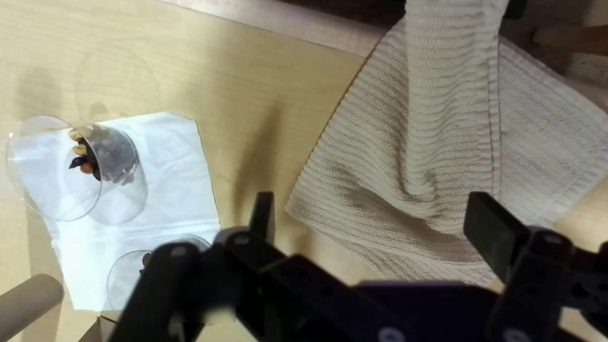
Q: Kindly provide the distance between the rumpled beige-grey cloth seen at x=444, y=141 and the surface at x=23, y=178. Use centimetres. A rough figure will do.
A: Approximately 39 centimetres
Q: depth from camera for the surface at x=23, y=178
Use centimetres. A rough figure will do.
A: Approximately 35 centimetres
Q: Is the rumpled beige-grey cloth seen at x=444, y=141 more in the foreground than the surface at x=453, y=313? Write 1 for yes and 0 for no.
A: 0
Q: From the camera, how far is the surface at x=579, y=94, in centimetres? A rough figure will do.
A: Approximately 26 centimetres
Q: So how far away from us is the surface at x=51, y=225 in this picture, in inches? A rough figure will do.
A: Approximately 15 inches
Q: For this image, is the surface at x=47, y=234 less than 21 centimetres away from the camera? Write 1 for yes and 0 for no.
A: 0
